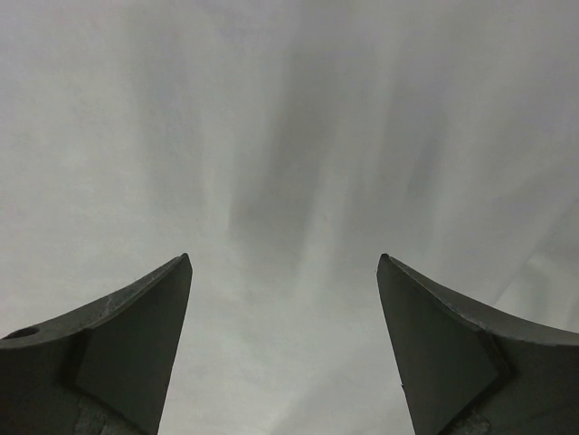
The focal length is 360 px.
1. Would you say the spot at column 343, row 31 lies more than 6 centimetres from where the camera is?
Yes
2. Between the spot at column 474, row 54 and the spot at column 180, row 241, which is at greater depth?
The spot at column 180, row 241
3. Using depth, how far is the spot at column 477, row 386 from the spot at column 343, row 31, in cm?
13.6 centimetres
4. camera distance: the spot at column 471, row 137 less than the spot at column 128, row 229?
Yes
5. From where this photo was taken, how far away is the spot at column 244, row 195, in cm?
17.7 centimetres
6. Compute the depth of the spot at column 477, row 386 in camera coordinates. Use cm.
7.3 centimetres
